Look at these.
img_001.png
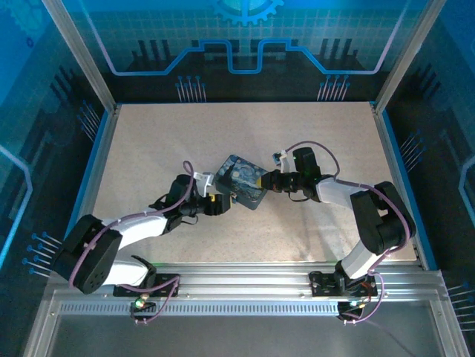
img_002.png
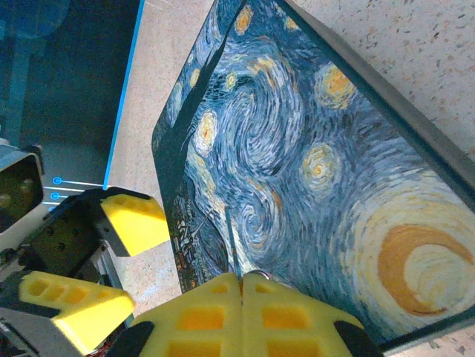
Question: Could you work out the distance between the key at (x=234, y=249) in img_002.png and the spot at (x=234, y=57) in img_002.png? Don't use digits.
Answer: Nine centimetres

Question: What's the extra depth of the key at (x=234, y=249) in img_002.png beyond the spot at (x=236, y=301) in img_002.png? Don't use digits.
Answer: Five centimetres

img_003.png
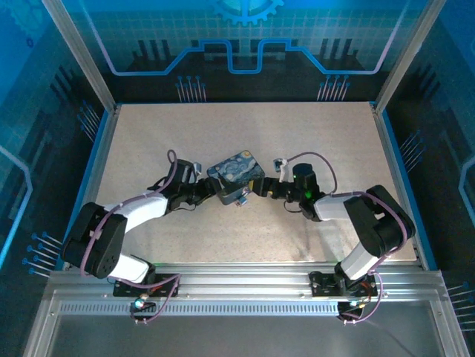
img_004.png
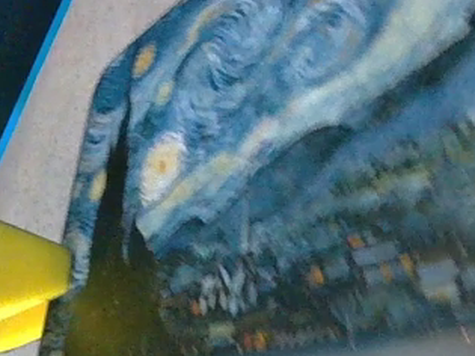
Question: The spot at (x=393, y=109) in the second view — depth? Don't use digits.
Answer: Seven centimetres

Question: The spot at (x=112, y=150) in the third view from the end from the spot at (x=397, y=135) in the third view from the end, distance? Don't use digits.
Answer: Seventy-one centimetres

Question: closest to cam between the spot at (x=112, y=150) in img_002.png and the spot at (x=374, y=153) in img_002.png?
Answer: The spot at (x=374, y=153) in img_002.png

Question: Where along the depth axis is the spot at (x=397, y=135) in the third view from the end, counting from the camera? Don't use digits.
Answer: Seven centimetres

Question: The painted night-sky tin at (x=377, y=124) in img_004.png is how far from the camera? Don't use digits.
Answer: Eleven centimetres

